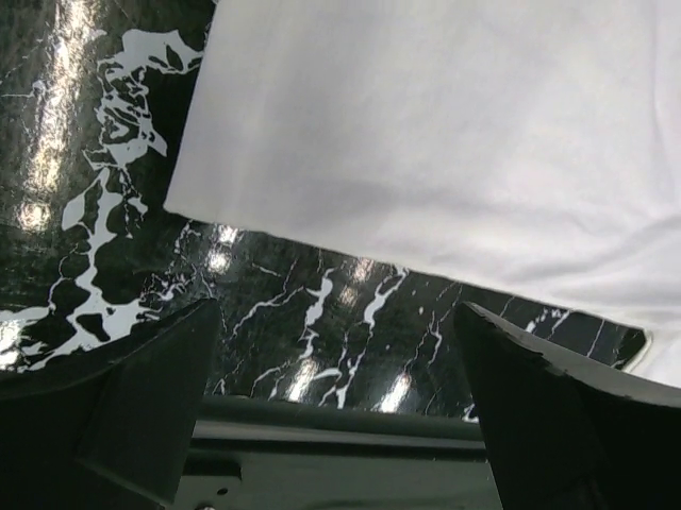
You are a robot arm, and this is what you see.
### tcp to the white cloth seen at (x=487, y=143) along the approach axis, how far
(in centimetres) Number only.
8.8

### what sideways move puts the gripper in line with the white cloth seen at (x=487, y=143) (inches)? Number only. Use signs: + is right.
2.8

